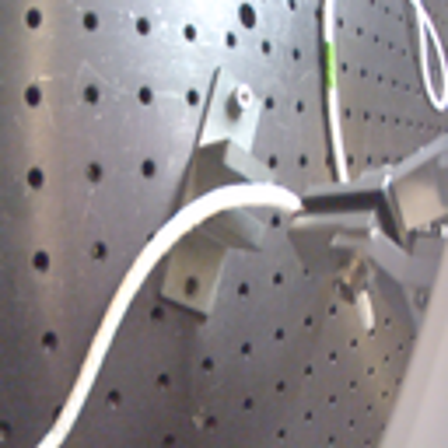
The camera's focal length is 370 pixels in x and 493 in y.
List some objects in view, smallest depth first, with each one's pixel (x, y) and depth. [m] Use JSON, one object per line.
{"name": "perforated metal panel", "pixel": [99, 99], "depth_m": 0.139}
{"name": "grey metal bracket", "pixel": [225, 141], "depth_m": 0.144}
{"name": "metal screw", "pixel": [243, 96], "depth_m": 0.175}
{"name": "white cable", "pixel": [425, 22], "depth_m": 0.318}

